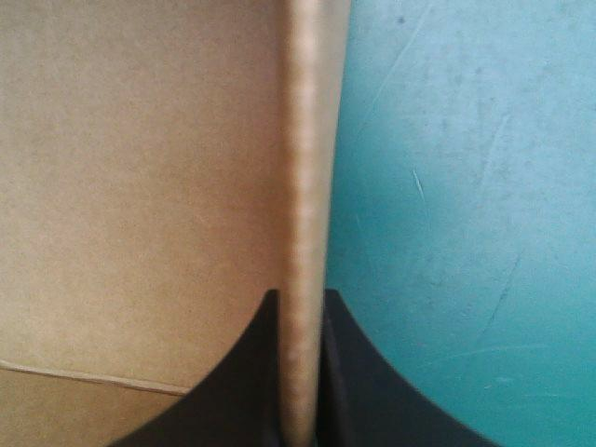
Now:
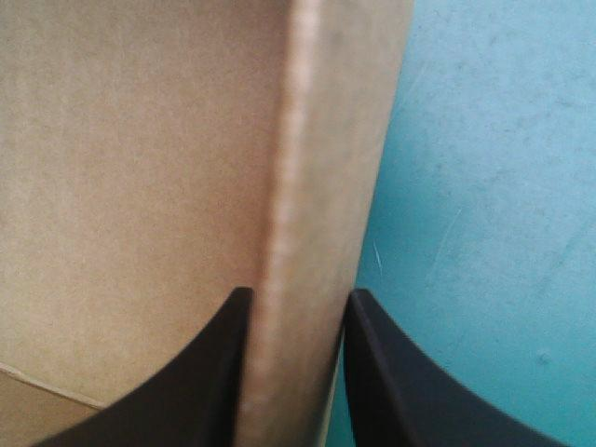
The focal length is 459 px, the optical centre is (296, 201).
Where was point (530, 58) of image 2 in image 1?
out of view
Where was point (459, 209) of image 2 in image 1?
[505, 116]
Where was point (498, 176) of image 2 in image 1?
[546, 74]
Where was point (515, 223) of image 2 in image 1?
[568, 124]
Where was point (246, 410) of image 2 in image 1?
moved
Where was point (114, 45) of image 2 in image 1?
out of view
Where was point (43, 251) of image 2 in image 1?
[47, 223]
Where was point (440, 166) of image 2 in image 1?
[480, 70]
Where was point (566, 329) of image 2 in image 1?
out of view
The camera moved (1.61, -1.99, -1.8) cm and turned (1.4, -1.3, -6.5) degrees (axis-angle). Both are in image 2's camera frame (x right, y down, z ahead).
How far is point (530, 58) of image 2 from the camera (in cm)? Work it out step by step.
Match in image 1: out of view, so can't triangulate
Depth by eye ≈ 16.4 cm
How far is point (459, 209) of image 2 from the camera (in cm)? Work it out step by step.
Match in image 1: (505, 116)
Lens distortion: small
With the camera's turn undone = (505, 116) rotated by (-1.4, 1.3, 6.5) degrees = (525, 152)
Shift in x = 525 − 459 = 66 px
Pixels from centre = 525 − 296 = 229 px
Depth = (focal length × move right − pixels from centre × move ahead) / shift = (459 × 1.61 − 229 × (-1.8)) / 66 = (738.99 − (-412.2)) / 66 = 1151.19 / 66 = 17.4 cm
